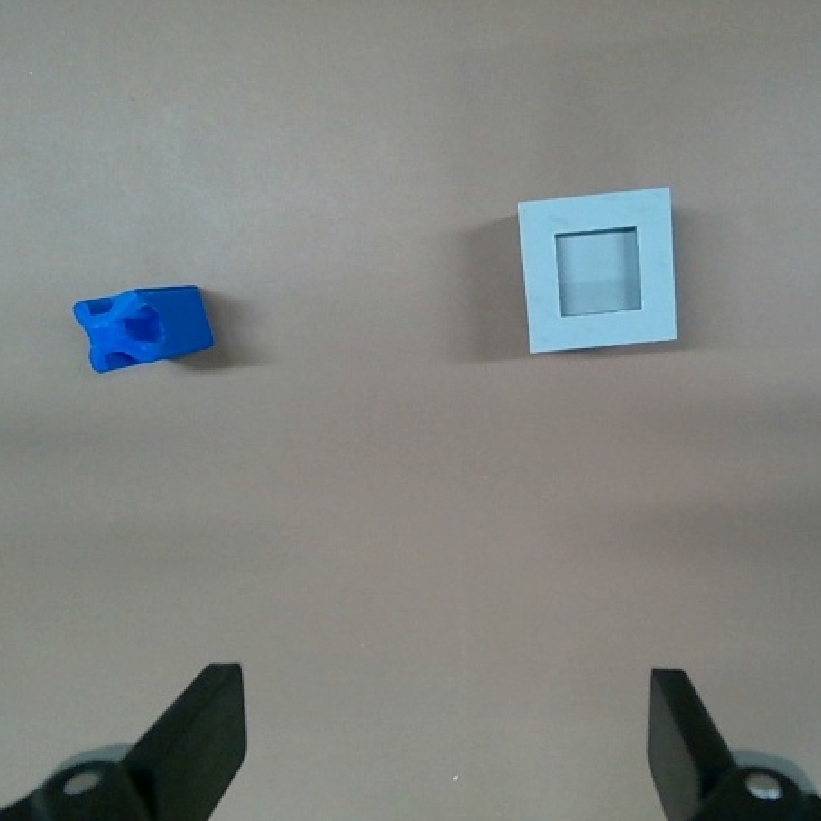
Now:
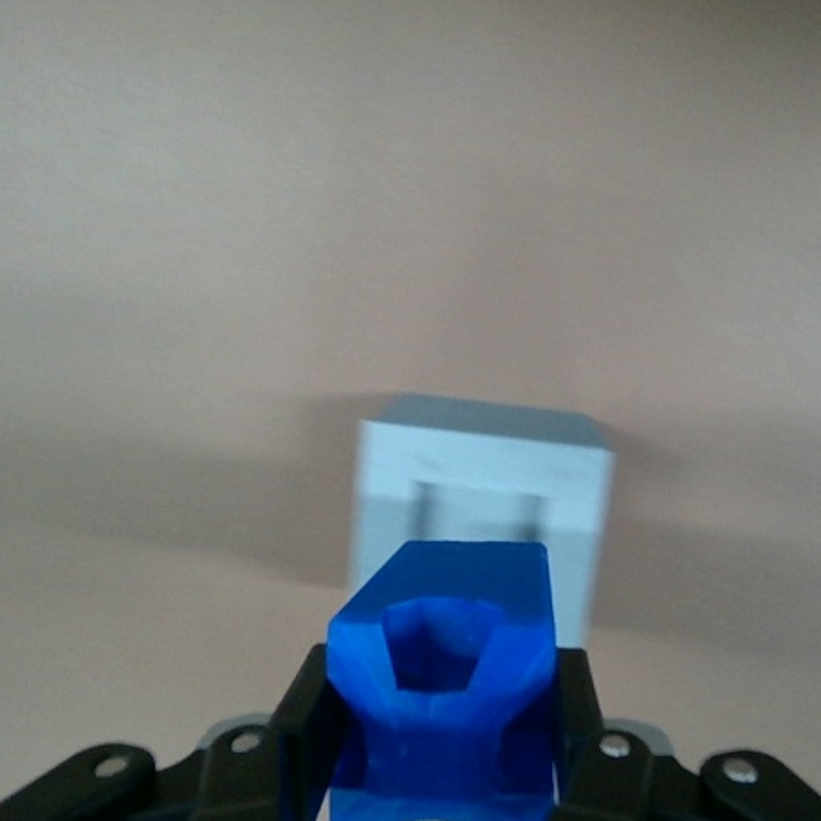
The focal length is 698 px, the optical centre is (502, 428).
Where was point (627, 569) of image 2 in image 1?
[699, 304]
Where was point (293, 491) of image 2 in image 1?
[464, 298]
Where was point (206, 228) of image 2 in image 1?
[377, 132]
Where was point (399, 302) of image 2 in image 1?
[510, 151]
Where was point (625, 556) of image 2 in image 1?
[696, 295]
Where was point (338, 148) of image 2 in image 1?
[451, 58]
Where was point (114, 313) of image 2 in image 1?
[329, 203]
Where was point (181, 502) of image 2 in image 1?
[393, 323]
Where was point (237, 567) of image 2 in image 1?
[437, 360]
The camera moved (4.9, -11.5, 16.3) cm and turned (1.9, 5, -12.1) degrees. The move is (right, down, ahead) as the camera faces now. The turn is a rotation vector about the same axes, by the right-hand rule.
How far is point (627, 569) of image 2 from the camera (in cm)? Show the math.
Match in image 1: (699, 304)
Lens distortion: small
Corrected for the turn = (699, 304) rotated by (-1.9, -5, 12.1) degrees = (653, 367)
Disparity in y = 367 - 569 = -202 px
Pixels from centre = 367 - 428 = -61 px
Depth = (focal length * move down - pixels from centre * move ahead) / disparity = (698 * (-11.5) - (-61) * 16.3) / (-202) = (-8027 - (-994.3)) / (-202) = -7032.7 / (-202) = 34.8 cm
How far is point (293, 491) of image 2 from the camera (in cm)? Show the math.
Match in image 1: (464, 298)
Lens distortion: small
Corrected for the turn = (464, 298) rotated by (-1.9, -5, 12.1) degrees = (429, 309)
Disparity in y = 309 - 491 = -182 px
Pixels from centre = 309 - 428 = -119 px
Depth = (focal length * move down - pixels from centre * move ahead) / disparity = (698 * (-11.5) - (-119) * 16.3) / (-182) = (-8027 - (-1939.7)) / (-182) = -6087.3 / (-182) = 33.4 cm
